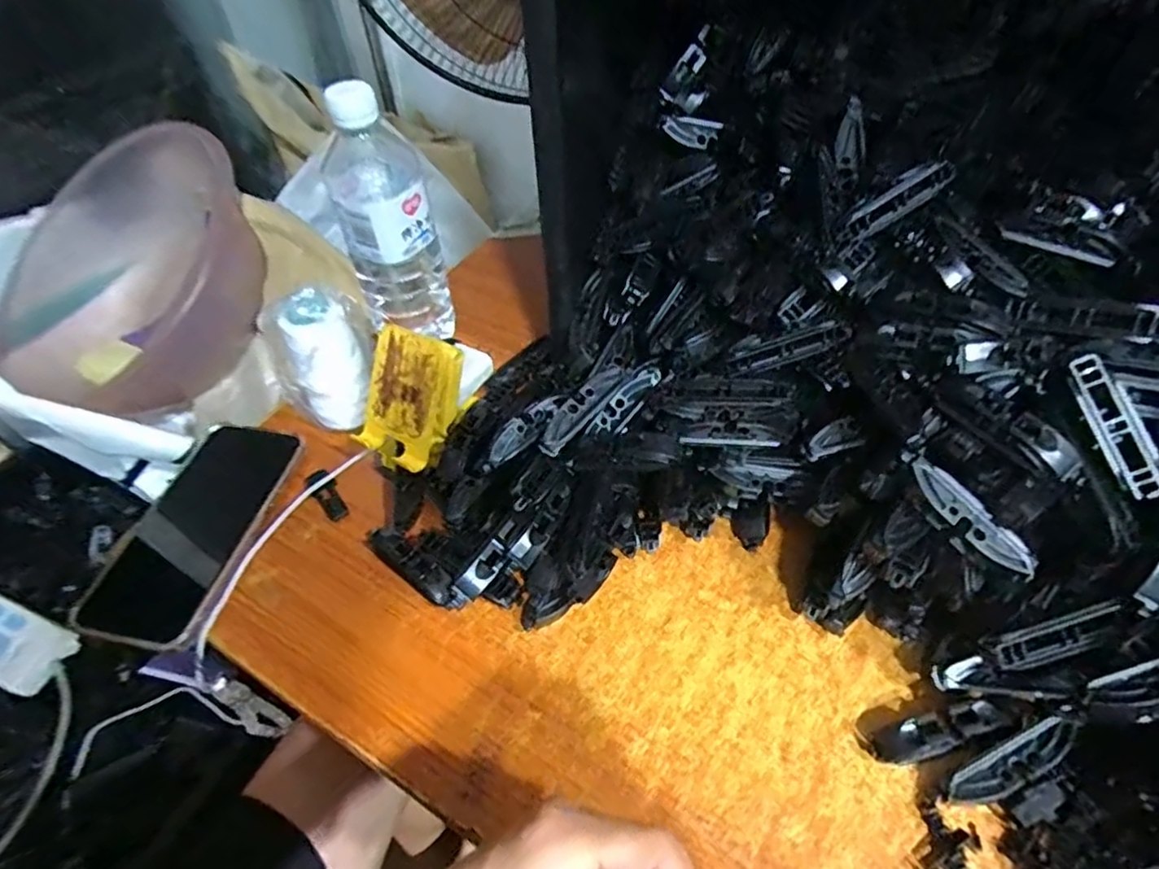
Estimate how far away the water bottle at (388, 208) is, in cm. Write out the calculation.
Endpoints: (350, 79), (409, 330)
Real size ≈ 20.0 cm
Size in pixels = √((409 - 350)² + (330 - 79)²) = 258 px
Focal length ≈ 610 px
Distance from the camera = focal length · real size / size in pixels = 610 · 20.0 / 258 = 47.3 cm
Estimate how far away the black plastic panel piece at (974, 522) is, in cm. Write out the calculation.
Endpoints: (910, 462), (1033, 576)
Real size ≈ 8.5 cm
Size in pixels = √((1033 - 910)² + (576 - 462)²) = 168 px
Distance from the camera = focal length · real size / size in pixels = 610 · 8.5 / 168 = 30.9 cm
